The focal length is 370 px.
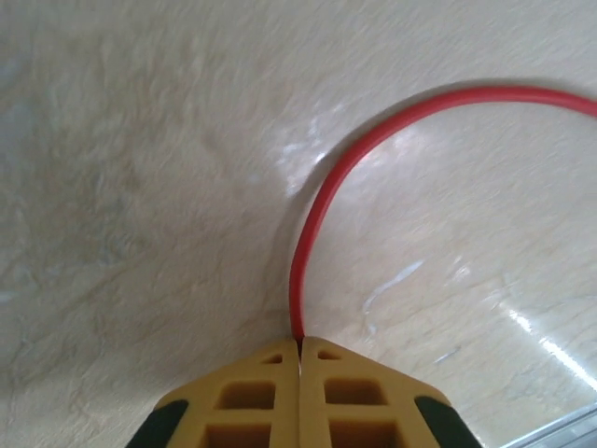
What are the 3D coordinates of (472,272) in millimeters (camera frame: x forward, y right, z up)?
(104, 51, -15)

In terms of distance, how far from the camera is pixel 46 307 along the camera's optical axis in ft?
0.229

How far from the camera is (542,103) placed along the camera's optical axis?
8.1 cm

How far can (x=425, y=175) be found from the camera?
8.2 cm

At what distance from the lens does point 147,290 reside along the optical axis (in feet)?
0.245

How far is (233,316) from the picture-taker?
0.280 feet

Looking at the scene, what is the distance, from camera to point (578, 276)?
12.3 cm

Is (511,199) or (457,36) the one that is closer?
(457,36)

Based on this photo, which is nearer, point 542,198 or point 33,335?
point 33,335

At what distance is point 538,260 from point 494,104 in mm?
60

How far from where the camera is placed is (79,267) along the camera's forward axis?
6.8 centimetres

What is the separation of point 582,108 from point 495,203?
28mm

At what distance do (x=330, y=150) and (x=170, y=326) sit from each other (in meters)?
0.052

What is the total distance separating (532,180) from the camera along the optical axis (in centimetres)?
9.3

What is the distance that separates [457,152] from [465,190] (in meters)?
0.011

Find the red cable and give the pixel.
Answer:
(312, 225)

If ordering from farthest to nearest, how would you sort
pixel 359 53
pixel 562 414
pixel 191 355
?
pixel 562 414 > pixel 191 355 > pixel 359 53

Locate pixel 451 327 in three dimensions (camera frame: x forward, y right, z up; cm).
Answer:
(11.5, 5.0, -3.4)
